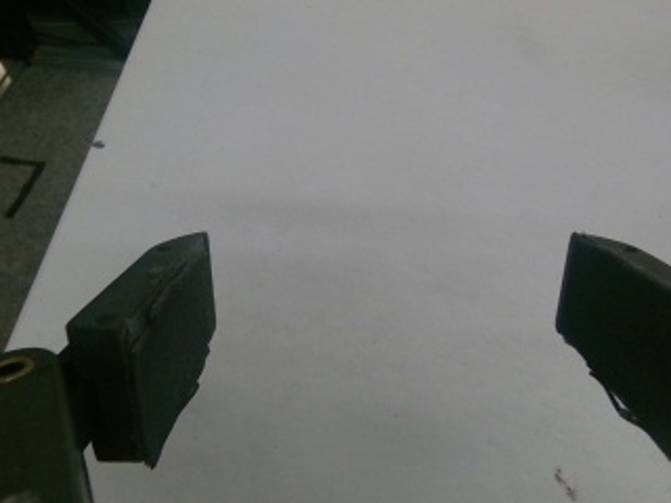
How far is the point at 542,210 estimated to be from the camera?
18.4 centimetres

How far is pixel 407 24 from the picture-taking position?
26.1cm

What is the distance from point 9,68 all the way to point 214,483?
152.4 centimetres

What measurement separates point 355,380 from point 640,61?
0.873ft

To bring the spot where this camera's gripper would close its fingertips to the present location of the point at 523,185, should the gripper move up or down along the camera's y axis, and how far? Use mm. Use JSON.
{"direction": "up", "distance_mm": 30}

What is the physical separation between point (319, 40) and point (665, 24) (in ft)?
0.79

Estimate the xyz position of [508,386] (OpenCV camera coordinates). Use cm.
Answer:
(5.3, 4.2, 13.9)

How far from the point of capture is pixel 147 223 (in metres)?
0.16

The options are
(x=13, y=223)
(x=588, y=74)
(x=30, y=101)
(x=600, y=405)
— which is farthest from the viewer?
(x=30, y=101)

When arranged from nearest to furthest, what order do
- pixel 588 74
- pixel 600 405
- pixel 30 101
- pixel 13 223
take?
pixel 600 405
pixel 588 74
pixel 13 223
pixel 30 101

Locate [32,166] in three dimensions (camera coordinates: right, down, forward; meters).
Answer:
(-0.695, -0.195, 1.044)

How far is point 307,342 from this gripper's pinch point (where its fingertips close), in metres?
0.04

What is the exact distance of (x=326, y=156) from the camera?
0.620 feet

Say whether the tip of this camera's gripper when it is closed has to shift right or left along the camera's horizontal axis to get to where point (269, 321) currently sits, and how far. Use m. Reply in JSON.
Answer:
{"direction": "left", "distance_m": 0.032}

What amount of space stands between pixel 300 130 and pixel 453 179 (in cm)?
6.8

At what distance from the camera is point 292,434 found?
0.12 meters

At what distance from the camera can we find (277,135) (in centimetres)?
19.3

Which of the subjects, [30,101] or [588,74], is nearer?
[588,74]

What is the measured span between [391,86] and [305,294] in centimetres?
12.5

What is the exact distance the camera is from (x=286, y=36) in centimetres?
23.9

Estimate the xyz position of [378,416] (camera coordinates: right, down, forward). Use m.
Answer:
(0.012, 0.047, 0.129)

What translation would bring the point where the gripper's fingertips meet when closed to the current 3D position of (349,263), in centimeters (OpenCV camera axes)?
(-0.6, 0.2, 4.8)

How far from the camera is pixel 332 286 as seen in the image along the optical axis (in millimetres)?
153

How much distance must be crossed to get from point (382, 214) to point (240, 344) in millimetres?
73

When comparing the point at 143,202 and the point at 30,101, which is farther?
the point at 30,101

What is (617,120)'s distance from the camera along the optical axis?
8.99 inches
